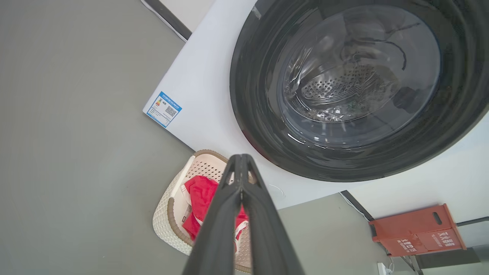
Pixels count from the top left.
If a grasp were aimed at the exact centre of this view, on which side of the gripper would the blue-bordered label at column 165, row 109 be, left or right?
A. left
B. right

A

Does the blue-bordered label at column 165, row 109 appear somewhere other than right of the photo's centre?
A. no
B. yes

B

